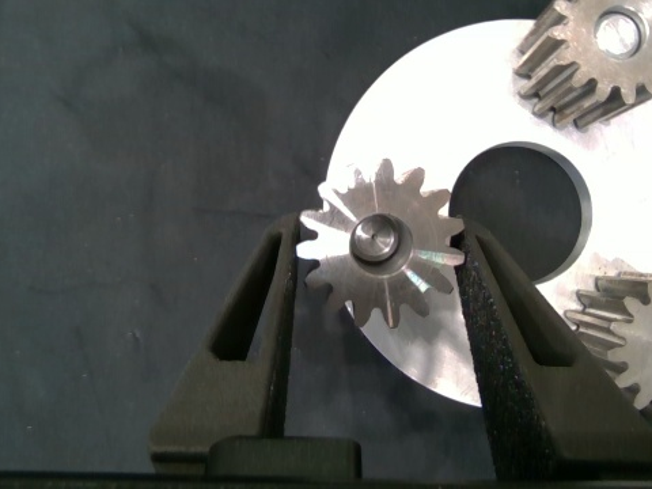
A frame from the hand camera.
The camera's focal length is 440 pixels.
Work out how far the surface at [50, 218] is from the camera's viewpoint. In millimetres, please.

The depth of the surface at [50, 218] is 167 mm.

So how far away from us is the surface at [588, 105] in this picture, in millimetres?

The picture puts the surface at [588, 105] at a depth of 133 mm.

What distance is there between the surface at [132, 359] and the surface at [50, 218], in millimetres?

The Euclidean distance from the surface at [132, 359] to the surface at [50, 218] measures 61 mm.

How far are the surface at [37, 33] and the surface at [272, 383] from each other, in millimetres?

The Euclidean distance from the surface at [37, 33] to the surface at [272, 383] measures 173 mm.

